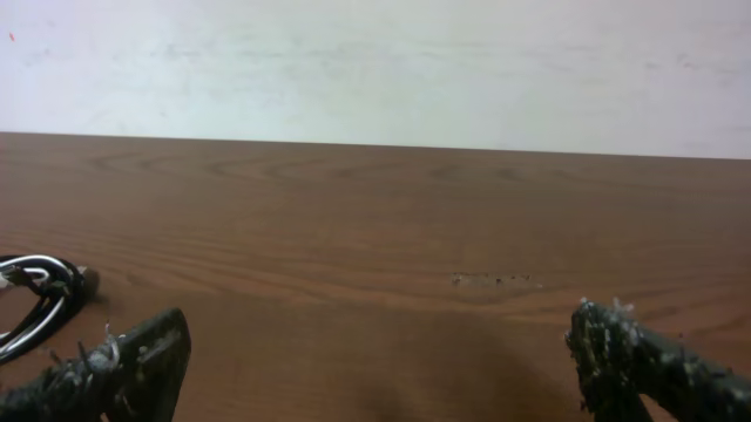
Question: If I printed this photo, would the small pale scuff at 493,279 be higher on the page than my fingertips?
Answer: Yes.

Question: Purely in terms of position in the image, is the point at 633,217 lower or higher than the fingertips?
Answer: Higher.

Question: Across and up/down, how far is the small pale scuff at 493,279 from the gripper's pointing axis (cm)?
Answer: 10.9 cm right / 13.0 cm down.

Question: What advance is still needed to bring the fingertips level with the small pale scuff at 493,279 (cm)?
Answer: 21.7 cm.

